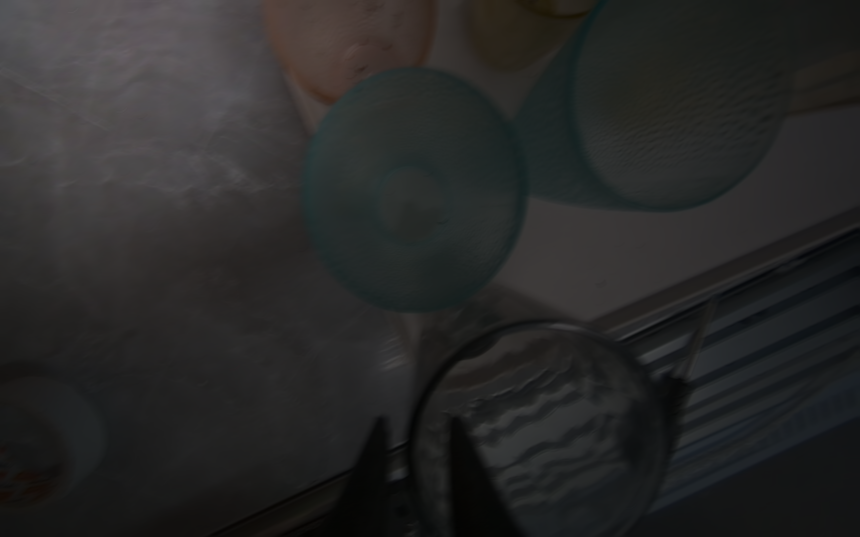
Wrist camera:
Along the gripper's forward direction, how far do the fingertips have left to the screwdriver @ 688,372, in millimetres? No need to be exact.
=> 116
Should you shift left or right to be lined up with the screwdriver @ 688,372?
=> right
